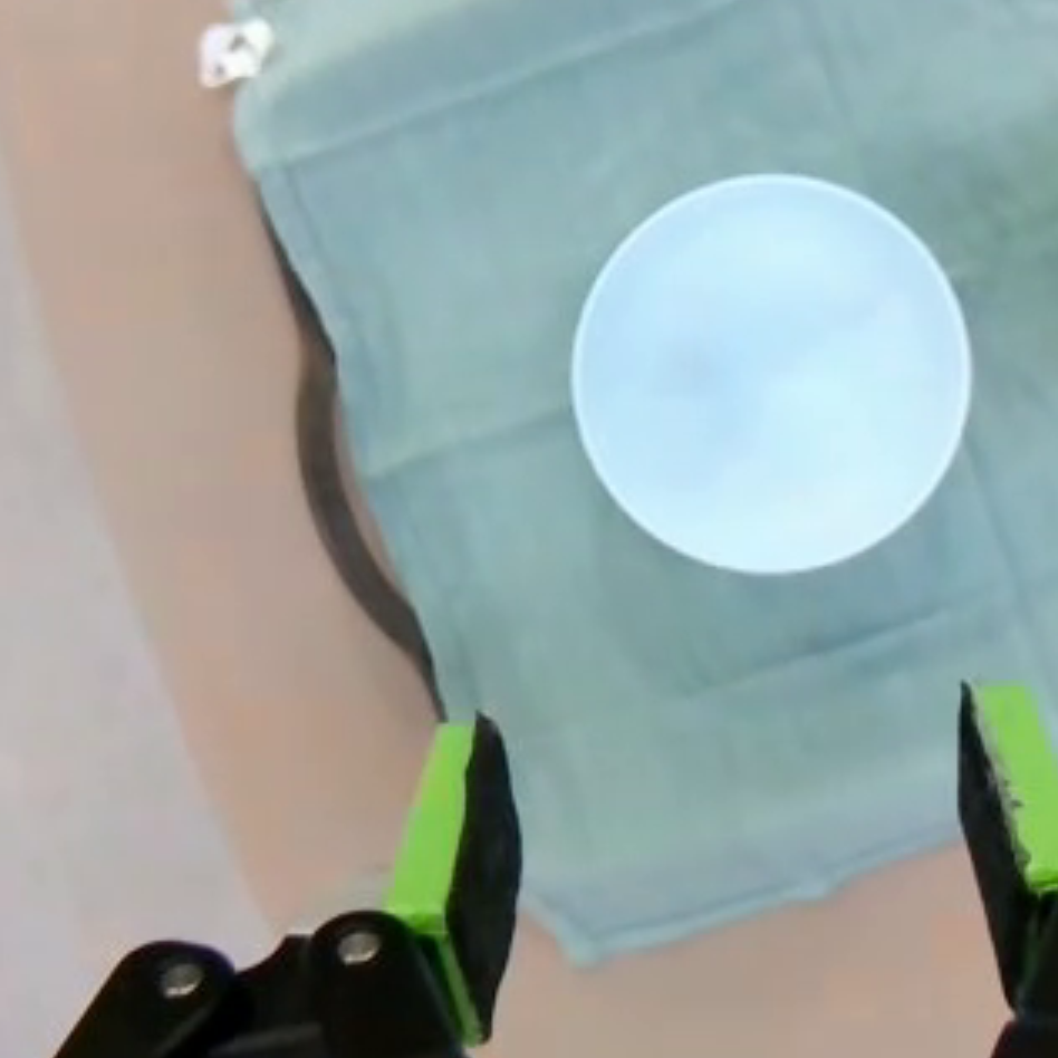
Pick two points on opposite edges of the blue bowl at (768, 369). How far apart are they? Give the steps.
Actual size ≈ 11.7 cm
Edge pixels: (771, 175), (771, 574)
Size in the image = 574 − 175 = 399 px
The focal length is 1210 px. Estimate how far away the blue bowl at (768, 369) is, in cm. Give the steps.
Depth = focal length × actual size / size in the image = 1210 × 11.7 / 399 = 35.5 cm
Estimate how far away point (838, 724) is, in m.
0.386
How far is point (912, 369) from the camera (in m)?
0.348
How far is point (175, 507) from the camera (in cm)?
40.2
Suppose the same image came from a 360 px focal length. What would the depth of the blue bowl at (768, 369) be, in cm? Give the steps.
Depth = focal length × actual size / size in the image = 360 × 11.7 / 399 = 10.6 cm
